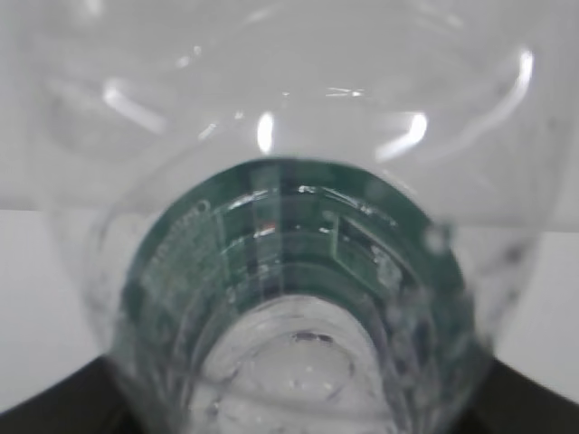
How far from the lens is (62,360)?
0.32 meters

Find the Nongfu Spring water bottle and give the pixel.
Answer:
[289,298]

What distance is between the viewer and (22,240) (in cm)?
43.0

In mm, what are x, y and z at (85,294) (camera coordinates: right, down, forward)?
(-168, 76, 365)

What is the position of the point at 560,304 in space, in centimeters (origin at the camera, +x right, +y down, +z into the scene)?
(22.1, 8.5, 36.8)

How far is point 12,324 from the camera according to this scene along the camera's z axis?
0.34m

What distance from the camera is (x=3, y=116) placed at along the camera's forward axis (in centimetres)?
43.2

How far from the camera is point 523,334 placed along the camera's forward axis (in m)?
0.34

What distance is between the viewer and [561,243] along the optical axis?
0.44 meters

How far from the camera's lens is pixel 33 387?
299 mm

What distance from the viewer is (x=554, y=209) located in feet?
1.52
